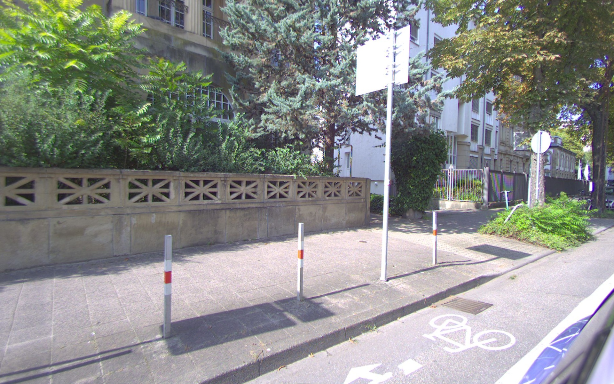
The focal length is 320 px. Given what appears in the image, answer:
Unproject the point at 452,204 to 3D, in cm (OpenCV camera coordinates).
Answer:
(846, 88, 1801)

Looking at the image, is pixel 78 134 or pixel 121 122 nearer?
pixel 78 134

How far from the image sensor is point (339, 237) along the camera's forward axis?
7354mm

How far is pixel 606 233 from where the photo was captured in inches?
403

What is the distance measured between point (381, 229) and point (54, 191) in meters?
7.23

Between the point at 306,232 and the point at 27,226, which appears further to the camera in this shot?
the point at 306,232

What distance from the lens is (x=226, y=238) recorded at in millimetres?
6423

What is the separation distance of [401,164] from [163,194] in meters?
8.34

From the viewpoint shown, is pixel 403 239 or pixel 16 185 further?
pixel 403 239

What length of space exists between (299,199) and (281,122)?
1881 millimetres

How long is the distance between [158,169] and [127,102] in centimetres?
126

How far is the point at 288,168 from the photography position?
25.7 ft

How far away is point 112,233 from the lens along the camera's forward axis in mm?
5088

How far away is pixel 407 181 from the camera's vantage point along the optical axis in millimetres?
11145

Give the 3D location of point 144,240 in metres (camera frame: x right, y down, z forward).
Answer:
(-2.69, 0.85, 5.40)

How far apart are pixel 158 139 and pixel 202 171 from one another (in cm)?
110

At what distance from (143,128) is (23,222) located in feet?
7.57

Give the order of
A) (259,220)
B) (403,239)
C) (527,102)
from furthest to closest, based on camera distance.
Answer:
1. (527,102)
2. (403,239)
3. (259,220)

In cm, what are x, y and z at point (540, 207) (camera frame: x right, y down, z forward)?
(648, 50, 867)

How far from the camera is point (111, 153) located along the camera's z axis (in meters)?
5.69

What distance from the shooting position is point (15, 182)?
14.3 ft

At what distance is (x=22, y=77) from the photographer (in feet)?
14.6

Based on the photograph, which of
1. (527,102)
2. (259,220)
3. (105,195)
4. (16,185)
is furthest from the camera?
(527,102)
